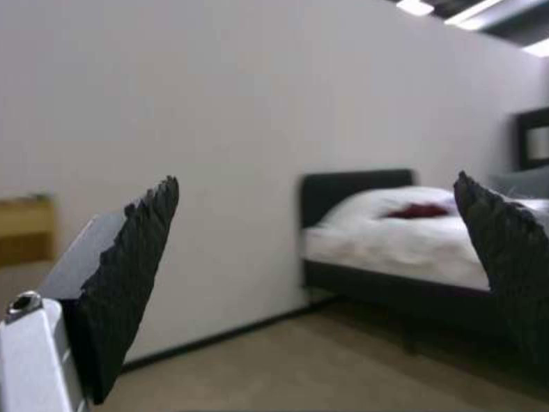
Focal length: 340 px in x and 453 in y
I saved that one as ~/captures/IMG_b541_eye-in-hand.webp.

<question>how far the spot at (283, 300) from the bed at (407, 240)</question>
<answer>112 centimetres</answer>
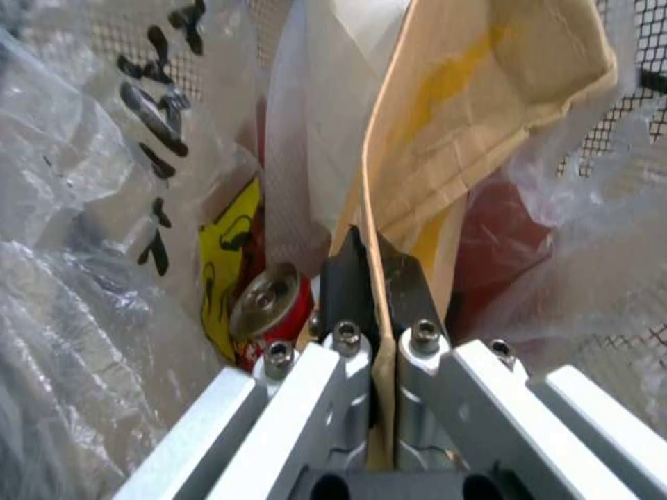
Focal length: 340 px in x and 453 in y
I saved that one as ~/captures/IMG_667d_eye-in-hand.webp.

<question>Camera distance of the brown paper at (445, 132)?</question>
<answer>16 centimetres</answer>
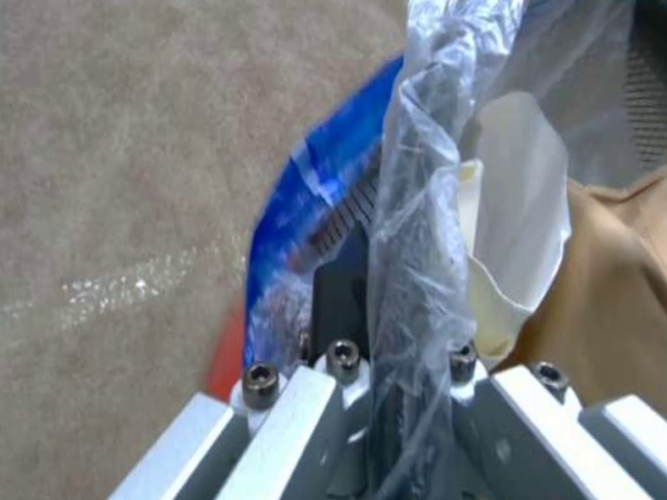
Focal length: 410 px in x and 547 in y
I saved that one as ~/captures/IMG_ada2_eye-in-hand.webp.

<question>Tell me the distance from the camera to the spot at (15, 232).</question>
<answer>51 centimetres</answer>
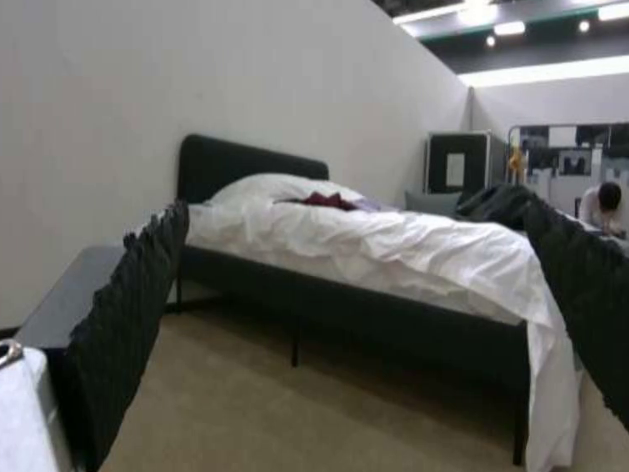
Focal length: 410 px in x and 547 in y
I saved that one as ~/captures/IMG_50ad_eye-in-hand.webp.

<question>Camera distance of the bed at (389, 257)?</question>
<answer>160 centimetres</answer>
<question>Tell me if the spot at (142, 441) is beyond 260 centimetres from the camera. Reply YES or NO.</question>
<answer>NO</answer>
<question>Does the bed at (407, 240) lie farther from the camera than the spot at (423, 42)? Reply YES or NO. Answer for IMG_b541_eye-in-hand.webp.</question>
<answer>NO</answer>
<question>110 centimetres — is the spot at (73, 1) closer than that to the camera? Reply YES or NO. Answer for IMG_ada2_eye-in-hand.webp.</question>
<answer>YES</answer>
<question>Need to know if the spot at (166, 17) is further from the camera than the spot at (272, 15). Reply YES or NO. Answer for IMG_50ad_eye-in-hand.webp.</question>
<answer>NO</answer>
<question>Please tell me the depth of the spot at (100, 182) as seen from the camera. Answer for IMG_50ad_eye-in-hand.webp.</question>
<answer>220 centimetres</answer>
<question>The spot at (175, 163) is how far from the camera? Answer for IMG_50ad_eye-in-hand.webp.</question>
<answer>252 centimetres</answer>
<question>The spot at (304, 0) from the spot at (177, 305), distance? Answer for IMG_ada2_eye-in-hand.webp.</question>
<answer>64 centimetres</answer>
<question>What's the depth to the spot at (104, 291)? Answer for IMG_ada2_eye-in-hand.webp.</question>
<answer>51 centimetres</answer>
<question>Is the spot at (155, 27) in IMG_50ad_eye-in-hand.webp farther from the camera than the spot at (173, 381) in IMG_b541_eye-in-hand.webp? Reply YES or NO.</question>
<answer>YES</answer>
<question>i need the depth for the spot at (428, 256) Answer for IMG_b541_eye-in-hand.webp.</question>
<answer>175 centimetres</answer>
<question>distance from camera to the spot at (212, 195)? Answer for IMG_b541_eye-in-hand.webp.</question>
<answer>244 centimetres</answer>
